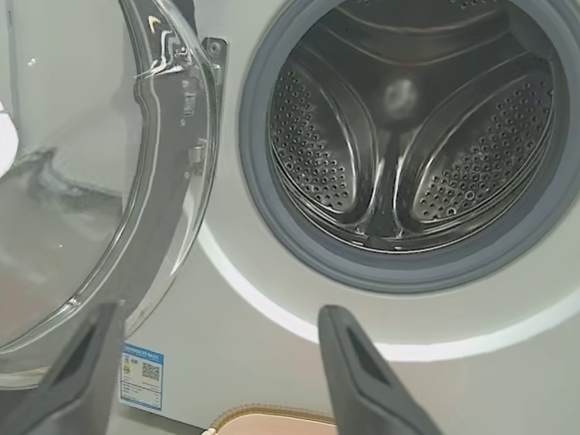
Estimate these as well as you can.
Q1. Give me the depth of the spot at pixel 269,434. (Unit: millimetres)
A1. around 550 mm

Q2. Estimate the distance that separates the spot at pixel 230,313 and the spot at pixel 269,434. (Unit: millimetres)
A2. around 147 mm

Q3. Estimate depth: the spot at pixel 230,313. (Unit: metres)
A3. around 0.560 m

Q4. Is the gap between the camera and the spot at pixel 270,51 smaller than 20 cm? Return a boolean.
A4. false

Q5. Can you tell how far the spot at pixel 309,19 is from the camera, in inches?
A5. around 17.5 in

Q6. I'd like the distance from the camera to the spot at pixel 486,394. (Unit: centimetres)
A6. around 52.9 cm

